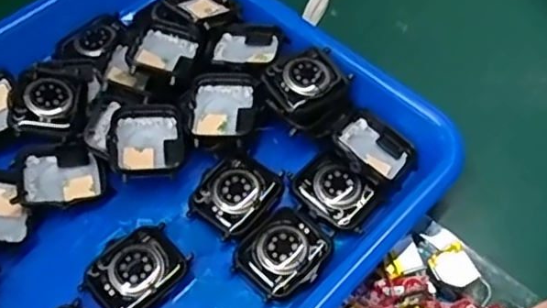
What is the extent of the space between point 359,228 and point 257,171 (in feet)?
0.195

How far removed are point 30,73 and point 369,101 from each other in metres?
0.183

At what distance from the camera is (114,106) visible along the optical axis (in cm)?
34.3

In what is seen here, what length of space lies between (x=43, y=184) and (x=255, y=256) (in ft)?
0.378

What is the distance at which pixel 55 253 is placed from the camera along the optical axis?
31.0cm

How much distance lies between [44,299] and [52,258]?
0.019 metres

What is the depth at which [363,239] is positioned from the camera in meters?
0.312

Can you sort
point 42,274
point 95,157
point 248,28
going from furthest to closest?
point 248,28 → point 95,157 → point 42,274

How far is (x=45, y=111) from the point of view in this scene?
330 mm

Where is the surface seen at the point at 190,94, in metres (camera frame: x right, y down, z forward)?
(-0.045, -0.032, 0.342)

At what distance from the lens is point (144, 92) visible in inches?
13.44

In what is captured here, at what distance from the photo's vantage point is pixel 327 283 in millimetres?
301

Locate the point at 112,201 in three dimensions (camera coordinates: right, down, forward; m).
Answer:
(-0.083, 0.024, 0.327)

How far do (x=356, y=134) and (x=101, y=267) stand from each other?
0.148 metres

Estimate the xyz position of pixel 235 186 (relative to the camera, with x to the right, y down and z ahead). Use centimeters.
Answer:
(-1.9, 1.6, 31.8)

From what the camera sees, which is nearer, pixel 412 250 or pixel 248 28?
pixel 412 250

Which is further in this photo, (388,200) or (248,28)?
(248,28)

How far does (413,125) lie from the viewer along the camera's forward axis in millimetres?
339

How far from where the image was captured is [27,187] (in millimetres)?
318

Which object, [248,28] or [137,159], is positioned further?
[248,28]

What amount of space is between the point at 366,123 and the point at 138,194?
0.128m

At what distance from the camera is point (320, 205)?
0.319 meters

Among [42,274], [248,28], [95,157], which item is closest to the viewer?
[42,274]
